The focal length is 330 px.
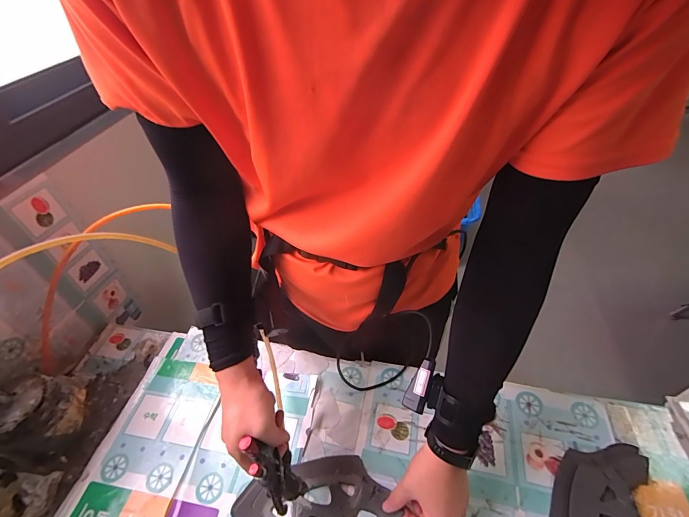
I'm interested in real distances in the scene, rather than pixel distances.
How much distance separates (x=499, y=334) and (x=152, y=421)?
1.879 ft

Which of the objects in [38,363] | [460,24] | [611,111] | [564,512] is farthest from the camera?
[38,363]

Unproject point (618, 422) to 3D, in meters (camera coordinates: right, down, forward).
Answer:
(0.449, 0.269, 0.547)

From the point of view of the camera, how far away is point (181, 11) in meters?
0.218

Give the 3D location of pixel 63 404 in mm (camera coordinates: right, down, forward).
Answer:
(-431, 225, 514)

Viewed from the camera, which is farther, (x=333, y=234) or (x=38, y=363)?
(x=38, y=363)

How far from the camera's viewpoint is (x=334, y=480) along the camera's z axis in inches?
19.39

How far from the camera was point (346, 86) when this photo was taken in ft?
0.771

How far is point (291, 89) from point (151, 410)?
597 mm

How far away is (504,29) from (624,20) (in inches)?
2.67

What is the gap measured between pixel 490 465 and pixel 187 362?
55.1cm

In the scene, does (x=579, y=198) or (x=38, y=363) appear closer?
(x=579, y=198)

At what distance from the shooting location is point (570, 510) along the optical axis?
452mm

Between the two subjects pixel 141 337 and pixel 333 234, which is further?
pixel 141 337

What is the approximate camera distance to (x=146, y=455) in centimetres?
53.7

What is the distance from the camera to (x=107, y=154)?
672 mm

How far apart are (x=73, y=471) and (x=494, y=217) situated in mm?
717

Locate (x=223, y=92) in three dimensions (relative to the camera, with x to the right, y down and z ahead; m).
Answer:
(-0.095, -0.130, 0.263)

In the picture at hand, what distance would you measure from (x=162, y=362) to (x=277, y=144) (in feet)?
1.829

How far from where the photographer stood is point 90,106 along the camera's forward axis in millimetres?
638

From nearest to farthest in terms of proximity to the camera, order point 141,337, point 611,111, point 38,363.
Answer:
point 611,111 < point 38,363 < point 141,337

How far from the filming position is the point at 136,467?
52.5cm

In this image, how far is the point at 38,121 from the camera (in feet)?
1.853
